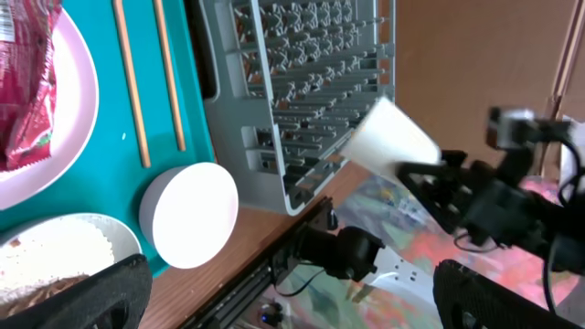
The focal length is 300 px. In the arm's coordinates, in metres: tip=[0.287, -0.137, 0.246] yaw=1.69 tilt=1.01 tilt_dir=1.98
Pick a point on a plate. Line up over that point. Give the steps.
Plate: at (23, 182)
Going straight down, the gripper lands at: (27, 169)
Error right in the image ≈ -0.004 m
Error up in the image ≈ -0.009 m
Image right, in the arm's axes = (cos(yaw), sin(yaw)) = (cos(1.69), sin(1.69)) = (-0.119, 0.993)
Image up, in the arm's axes = (-sin(yaw), cos(yaw)) = (-0.993, -0.119)
Move = error right × image right + error up × image up = -0.004 × (-0.119, 0.993) + (-0.009) × (-0.993, -0.119) = (0.009, -0.003) m
Goal = tip + move = (0.287, -0.137) + (0.009, -0.003) = (0.296, -0.140) m
Length of the move = √(0.009² + (-0.003)²) = 0.009 m
Already lined up (within 0.02 m)? 0.009 < 0.02, so yes
